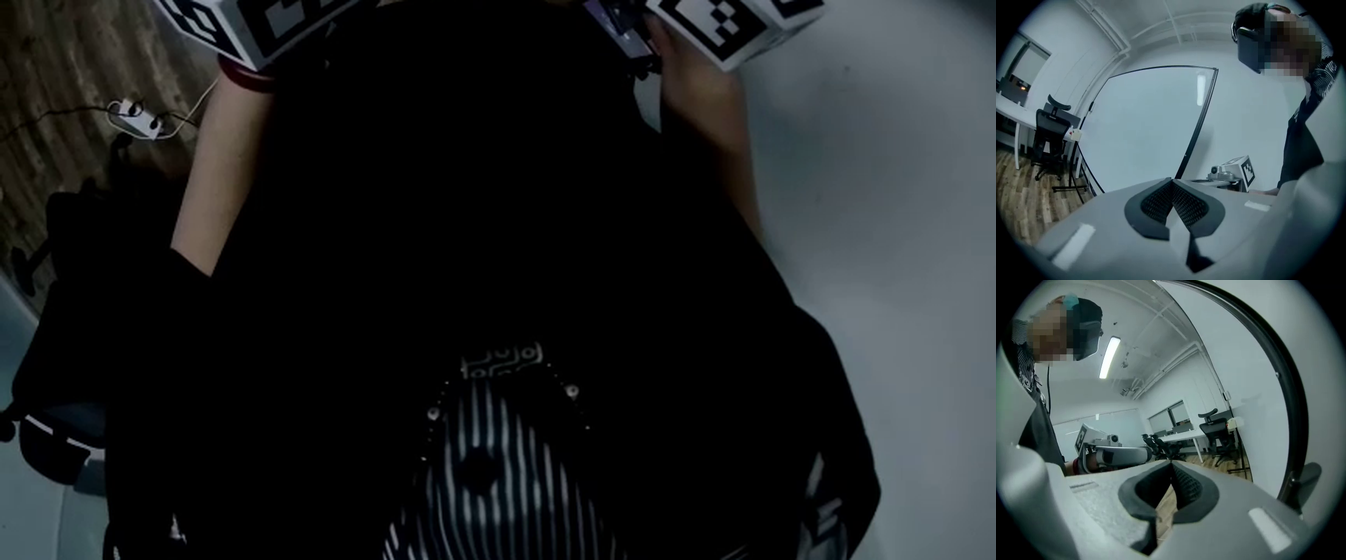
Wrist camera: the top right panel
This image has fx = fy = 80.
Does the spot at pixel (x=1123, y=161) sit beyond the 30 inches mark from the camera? no
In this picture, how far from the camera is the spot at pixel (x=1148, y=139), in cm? 36.7 centimetres
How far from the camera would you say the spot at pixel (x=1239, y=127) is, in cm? 57.5 centimetres
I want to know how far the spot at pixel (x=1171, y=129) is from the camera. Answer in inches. 13.6 inches
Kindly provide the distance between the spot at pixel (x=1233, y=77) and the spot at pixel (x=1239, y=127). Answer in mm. 656 millimetres
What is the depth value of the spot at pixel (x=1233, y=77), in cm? 68.5 centimetres
